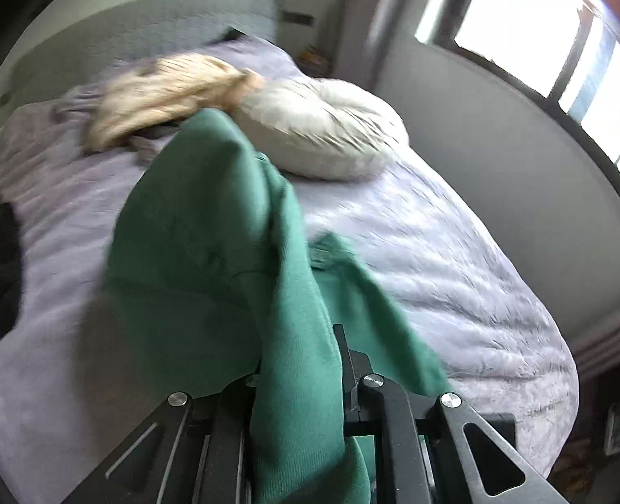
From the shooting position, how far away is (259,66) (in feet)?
2.322

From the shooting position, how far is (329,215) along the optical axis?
0.381 metres

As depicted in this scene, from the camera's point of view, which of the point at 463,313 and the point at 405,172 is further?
the point at 405,172

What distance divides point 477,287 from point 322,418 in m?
0.393

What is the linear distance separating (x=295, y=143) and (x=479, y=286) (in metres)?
0.386

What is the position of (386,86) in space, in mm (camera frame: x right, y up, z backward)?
(404, 900, -1089)

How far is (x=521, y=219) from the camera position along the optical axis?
77.9 cm

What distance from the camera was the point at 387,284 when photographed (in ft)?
1.034

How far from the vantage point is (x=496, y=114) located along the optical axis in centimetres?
71.8

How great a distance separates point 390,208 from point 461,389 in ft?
1.024

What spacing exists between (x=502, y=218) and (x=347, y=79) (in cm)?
109.8

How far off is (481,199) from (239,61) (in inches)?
44.40

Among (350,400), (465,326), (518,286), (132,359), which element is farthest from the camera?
(518,286)

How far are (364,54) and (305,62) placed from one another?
486 millimetres

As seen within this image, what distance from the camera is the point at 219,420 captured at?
0.057 m

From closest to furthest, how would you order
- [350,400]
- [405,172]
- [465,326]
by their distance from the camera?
[350,400]
[465,326]
[405,172]

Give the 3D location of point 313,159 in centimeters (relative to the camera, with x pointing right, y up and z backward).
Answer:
(0.5, 15.4, -39.6)

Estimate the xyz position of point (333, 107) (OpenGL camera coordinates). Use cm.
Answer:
(4.5, 29.0, -44.1)

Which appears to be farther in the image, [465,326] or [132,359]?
[465,326]

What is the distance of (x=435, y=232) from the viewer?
15.67 inches

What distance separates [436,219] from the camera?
0.422 metres

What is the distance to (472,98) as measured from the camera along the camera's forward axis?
30.41 inches

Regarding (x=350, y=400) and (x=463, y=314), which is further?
(x=463, y=314)
